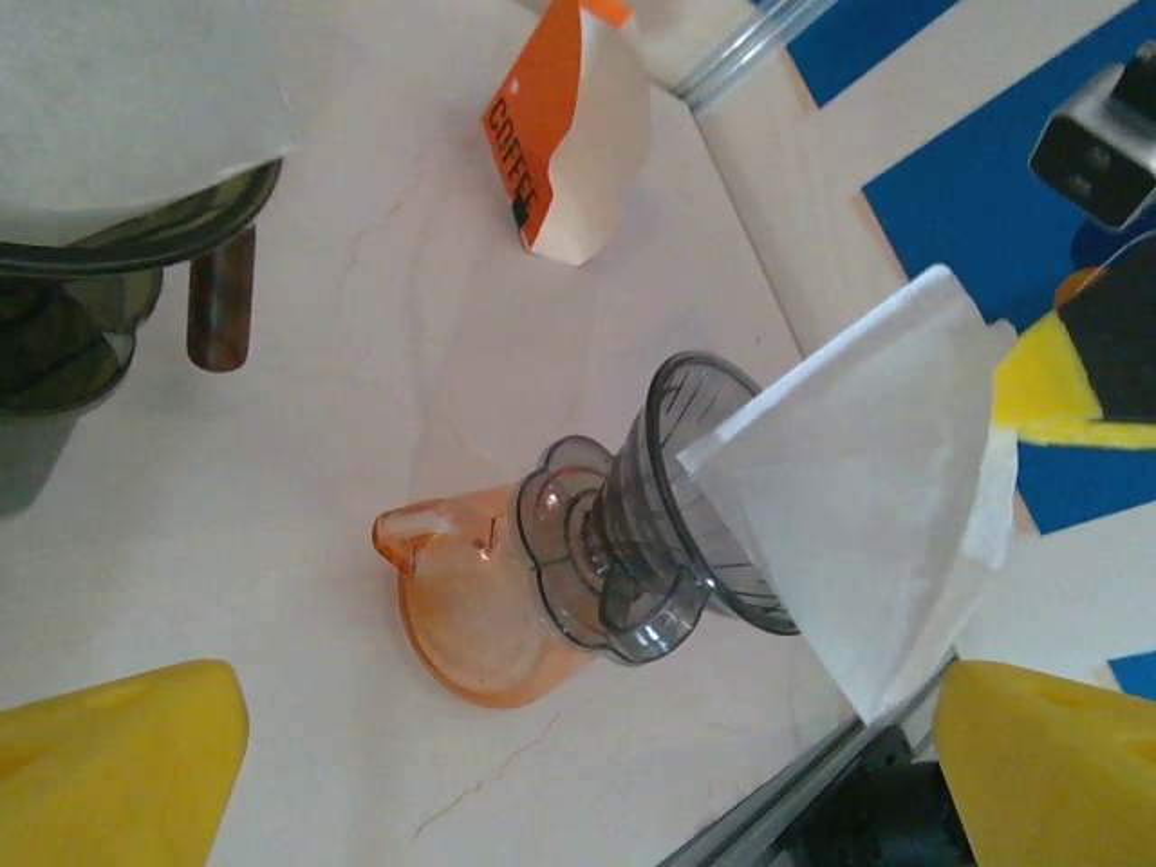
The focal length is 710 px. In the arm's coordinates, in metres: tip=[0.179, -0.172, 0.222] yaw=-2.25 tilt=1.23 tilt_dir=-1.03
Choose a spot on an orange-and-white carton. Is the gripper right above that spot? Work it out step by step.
Orange-and-white carton: pixel (568, 118)
Where the gripper would land: (126, 845)
Error right in the picture ≈ 0.097 m
Error up in the picture ≈ 0.414 m
Picture right, in the arm's axes = (cos(yaw), sin(yaw)) = (cos(-2.25), sin(-2.25)) = (-0.628, -0.778)
Picture up, in the arm's axes = (-sin(yaw), cos(yaw)) = (0.778, -0.628)
Move = error right × picture right + error up × picture up = 0.097 × (-0.628, -0.778) + 0.414 × (0.778, -0.628) = (0.261, -0.335) m
New position = tip + move = (0.179, -0.172) + (0.261, -0.335) = (0.440, -0.507) m
Distance to move = √(0.261² + (-0.335)²) = 0.425 m
Lined up (within 0.02 m)? 0.425 ≥ 0.02, so no
